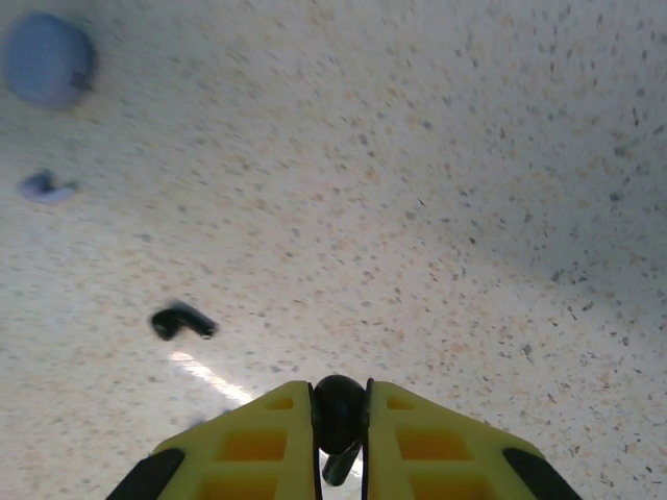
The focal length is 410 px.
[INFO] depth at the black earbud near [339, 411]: 8.3 centimeters
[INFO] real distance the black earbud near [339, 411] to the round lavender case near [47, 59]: 23.5 centimeters
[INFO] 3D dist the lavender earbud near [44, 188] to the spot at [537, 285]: 25.9 centimeters
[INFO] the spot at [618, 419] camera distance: 15.4 centimeters
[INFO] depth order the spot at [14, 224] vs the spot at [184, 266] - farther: the spot at [14, 224]
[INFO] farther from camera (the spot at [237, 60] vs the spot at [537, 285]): the spot at [237, 60]
